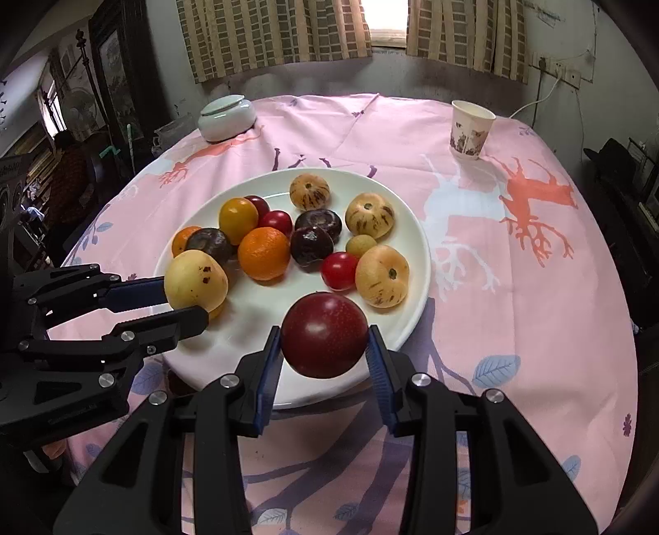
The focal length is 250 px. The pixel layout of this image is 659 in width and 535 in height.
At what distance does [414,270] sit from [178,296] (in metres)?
0.165

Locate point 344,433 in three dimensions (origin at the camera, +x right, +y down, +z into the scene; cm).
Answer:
(1.2, 11.1, 14.5)

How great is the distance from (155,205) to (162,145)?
0.870 metres

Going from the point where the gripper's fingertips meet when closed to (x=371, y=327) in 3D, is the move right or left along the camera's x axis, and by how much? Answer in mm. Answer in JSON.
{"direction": "right", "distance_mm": 20}

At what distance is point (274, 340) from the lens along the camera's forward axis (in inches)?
4.22

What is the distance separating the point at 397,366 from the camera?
8.8cm

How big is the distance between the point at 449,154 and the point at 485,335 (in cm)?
29.4

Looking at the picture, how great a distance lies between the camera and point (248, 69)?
35.11 inches

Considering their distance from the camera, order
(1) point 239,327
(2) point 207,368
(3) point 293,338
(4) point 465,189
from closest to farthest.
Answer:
(3) point 293,338
(2) point 207,368
(1) point 239,327
(4) point 465,189

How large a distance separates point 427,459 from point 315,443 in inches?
4.97

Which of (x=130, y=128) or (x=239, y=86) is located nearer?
(x=239, y=86)

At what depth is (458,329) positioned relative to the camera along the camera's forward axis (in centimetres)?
17.7

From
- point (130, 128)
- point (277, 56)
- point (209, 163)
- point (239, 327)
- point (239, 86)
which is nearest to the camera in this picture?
point (239, 327)

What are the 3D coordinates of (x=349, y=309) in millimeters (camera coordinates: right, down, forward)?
(10, 17, 108)

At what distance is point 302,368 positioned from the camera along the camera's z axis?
102 mm

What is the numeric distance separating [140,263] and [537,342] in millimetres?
446

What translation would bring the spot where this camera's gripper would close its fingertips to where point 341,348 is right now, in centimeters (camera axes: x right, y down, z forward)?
(0.5, -0.4, -3.0)

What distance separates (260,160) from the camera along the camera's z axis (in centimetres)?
38.3

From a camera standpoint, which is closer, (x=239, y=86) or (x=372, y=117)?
(x=372, y=117)

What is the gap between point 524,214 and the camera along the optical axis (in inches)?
9.17

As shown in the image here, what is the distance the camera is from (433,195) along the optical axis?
0.910ft

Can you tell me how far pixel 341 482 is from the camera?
4.85 inches

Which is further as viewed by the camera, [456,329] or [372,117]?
[372,117]

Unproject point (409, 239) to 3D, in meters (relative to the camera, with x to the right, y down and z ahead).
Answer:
(0.072, -0.026, 0.211)

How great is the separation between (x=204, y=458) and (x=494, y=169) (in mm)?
424

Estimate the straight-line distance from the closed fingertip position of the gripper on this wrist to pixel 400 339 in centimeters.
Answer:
4.9

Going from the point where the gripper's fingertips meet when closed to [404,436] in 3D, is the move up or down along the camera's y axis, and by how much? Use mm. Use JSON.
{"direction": "down", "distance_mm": 17}
